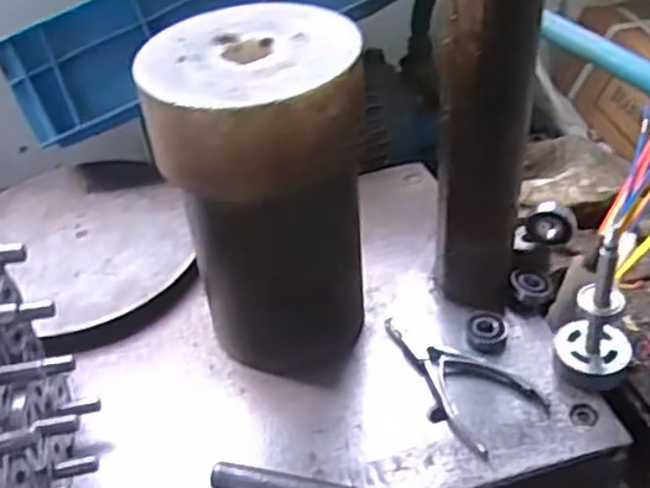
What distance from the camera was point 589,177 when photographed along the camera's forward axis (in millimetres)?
822

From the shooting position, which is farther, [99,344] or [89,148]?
[89,148]

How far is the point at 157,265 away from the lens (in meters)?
0.673

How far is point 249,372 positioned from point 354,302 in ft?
0.345

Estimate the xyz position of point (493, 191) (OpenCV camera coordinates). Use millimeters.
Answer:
(132, -41, 582)

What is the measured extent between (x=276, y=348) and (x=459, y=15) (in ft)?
0.925

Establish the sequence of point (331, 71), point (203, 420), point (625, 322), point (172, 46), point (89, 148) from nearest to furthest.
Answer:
1. point (331, 71)
2. point (172, 46)
3. point (203, 420)
4. point (625, 322)
5. point (89, 148)

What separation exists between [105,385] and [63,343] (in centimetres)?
5.8

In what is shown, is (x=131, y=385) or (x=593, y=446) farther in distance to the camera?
(x=131, y=385)

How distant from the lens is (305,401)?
1.880ft

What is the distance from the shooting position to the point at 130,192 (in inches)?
30.66

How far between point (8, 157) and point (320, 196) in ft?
2.536

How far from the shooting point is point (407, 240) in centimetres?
71.2

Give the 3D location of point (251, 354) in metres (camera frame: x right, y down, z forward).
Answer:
(-0.060, 0.091, 0.594)

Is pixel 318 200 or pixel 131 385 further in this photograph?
pixel 131 385

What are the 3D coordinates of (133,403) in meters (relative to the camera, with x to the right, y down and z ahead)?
(-0.155, 0.129, 0.583)

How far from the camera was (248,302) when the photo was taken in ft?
1.841

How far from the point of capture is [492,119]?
0.536 m

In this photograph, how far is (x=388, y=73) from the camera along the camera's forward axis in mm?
988

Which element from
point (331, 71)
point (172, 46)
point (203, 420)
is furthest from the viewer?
point (203, 420)

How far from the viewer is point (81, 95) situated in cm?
75.0

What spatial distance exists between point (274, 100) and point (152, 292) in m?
0.286

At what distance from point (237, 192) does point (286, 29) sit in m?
0.118
